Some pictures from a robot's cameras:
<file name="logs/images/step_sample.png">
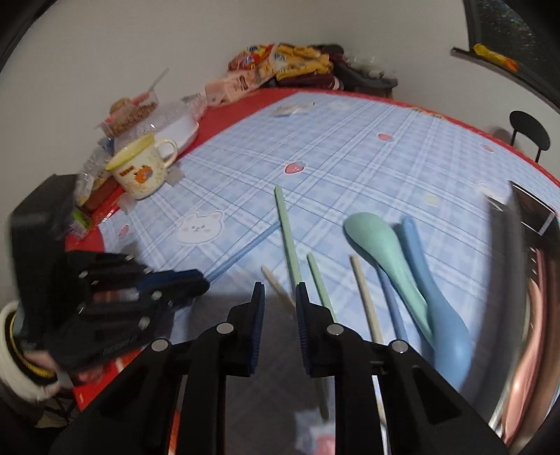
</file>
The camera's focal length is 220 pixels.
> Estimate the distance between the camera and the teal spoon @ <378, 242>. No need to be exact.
157 mm
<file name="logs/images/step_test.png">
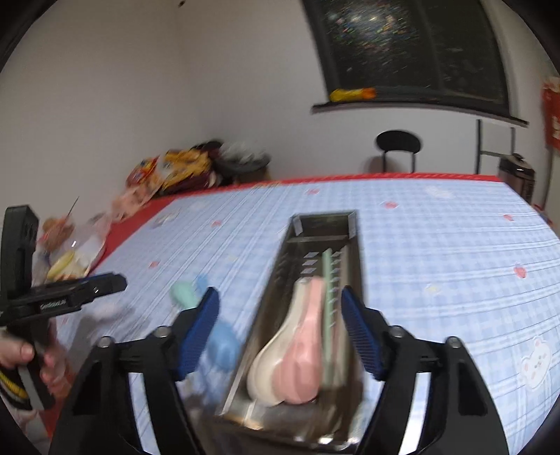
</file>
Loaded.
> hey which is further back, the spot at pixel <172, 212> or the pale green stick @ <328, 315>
the spot at pixel <172, 212>
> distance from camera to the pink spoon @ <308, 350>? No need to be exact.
164 mm
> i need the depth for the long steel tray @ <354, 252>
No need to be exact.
226 mm
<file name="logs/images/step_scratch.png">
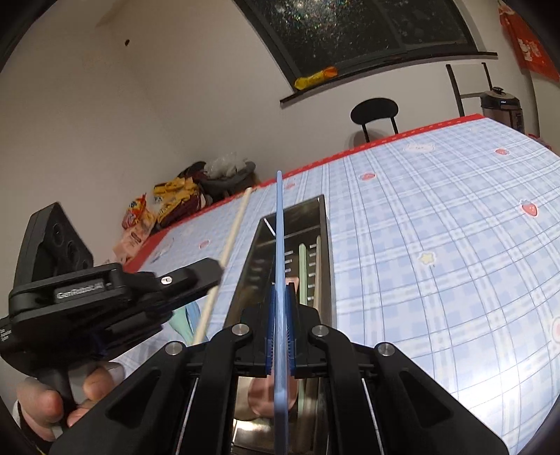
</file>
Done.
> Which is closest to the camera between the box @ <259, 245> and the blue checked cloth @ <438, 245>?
the blue checked cloth
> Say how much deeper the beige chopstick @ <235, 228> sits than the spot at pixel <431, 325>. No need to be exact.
311 mm
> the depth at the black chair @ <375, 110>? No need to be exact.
814 mm
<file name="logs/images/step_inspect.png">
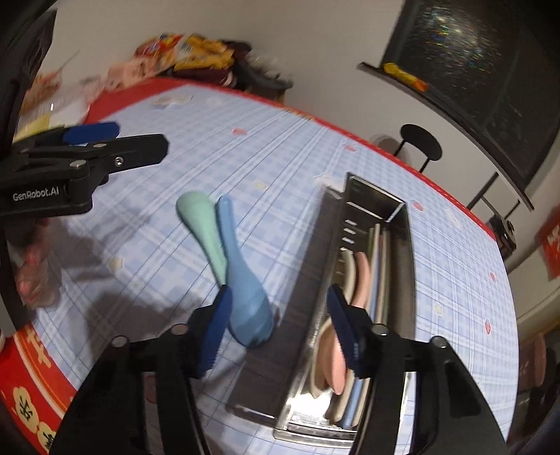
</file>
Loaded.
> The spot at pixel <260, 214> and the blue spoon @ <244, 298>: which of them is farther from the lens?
the spot at pixel <260, 214>
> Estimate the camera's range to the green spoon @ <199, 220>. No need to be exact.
195 mm
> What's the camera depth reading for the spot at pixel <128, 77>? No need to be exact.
436 mm
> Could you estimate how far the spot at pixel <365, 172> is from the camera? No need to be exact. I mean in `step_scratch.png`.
354 mm
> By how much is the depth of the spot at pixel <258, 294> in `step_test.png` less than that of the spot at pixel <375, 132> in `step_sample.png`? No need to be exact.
40 mm
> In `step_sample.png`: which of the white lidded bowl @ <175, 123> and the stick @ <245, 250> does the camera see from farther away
the white lidded bowl
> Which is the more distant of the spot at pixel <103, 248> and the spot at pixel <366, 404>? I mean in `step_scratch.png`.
the spot at pixel <103, 248>
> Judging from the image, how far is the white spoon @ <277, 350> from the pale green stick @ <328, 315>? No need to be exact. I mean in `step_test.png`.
62 mm
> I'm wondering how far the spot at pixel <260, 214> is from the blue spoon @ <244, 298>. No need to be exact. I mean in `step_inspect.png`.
108 mm
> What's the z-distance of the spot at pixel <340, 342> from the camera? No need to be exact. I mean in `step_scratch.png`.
72 mm
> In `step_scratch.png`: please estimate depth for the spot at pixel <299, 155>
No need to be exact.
1228 mm
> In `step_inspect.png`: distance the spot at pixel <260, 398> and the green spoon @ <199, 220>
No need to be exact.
165 mm
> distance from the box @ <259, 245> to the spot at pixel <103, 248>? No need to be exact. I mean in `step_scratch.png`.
887 mm
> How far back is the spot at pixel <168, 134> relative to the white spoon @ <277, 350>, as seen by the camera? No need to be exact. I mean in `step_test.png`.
859 mm
